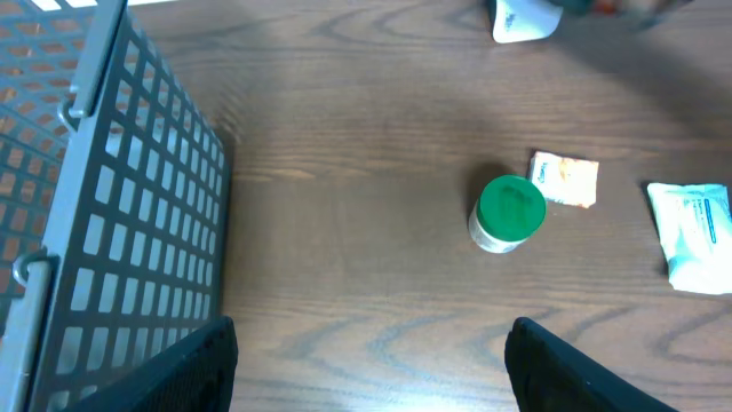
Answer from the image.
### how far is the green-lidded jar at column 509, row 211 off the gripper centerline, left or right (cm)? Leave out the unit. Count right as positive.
14.1

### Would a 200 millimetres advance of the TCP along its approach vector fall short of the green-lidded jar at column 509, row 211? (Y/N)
Y

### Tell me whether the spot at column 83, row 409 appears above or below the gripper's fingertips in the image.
below

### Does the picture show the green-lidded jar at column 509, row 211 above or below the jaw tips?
above

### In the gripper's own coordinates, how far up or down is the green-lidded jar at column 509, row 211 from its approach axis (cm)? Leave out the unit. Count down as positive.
9.6

